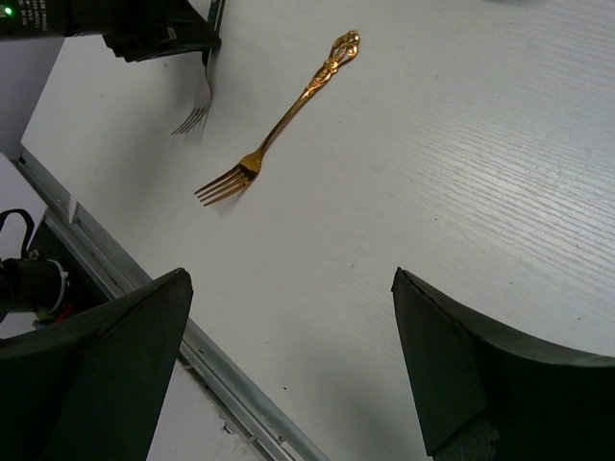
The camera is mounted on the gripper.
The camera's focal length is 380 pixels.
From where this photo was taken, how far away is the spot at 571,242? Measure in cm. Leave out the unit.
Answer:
23.1
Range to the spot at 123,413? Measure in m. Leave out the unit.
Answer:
0.095
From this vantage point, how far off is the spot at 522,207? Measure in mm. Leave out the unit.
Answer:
247
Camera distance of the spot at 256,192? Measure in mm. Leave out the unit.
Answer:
353
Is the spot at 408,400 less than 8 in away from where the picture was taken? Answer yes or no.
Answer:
No
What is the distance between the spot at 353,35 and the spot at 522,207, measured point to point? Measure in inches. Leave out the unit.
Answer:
7.9
